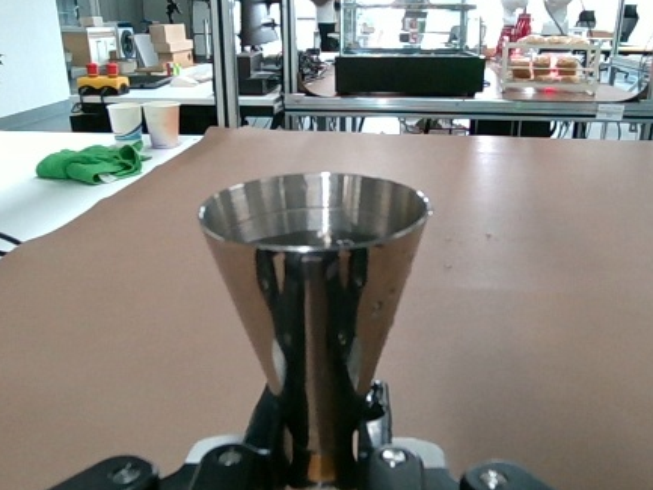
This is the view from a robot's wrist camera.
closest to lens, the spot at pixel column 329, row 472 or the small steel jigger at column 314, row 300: small steel jigger at column 314, row 300
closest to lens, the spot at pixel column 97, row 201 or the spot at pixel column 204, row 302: spot at pixel column 204, row 302
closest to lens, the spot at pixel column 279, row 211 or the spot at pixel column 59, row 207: spot at pixel column 279, row 211
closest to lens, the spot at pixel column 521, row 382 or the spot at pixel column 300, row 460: spot at pixel column 300, row 460
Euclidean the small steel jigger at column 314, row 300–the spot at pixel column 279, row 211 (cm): 4
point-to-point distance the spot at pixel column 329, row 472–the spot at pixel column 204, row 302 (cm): 42
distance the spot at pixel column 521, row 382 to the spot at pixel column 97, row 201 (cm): 67
